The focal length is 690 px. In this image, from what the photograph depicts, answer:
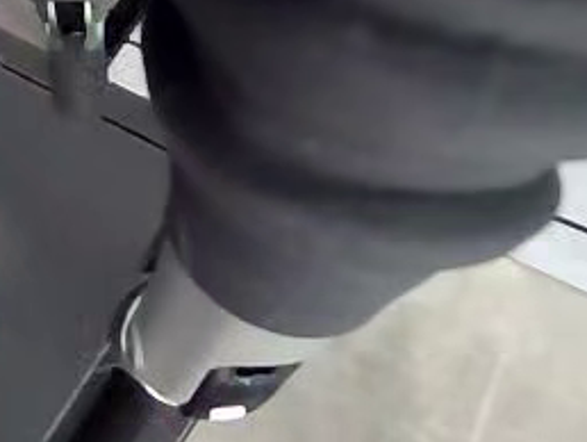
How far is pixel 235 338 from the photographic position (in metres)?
0.106

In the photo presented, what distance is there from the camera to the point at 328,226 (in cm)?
8.0

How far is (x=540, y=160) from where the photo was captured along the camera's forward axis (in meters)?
0.078

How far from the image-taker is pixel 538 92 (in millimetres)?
69

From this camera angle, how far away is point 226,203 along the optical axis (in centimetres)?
8.1

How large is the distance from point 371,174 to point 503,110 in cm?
1.4

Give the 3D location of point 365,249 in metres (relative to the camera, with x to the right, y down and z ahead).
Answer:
(0.008, 0.003, 0.083)

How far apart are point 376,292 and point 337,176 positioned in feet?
0.073

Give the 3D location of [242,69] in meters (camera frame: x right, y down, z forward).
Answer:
(-0.006, -0.016, 0.072)

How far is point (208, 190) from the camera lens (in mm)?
81

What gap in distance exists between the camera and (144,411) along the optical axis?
0.741 ft

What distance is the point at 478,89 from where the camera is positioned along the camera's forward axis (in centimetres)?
6.9

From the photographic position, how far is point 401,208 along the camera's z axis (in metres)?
0.079

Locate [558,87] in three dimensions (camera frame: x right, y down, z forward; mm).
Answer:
(24, -13, 69)

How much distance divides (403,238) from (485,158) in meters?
0.013
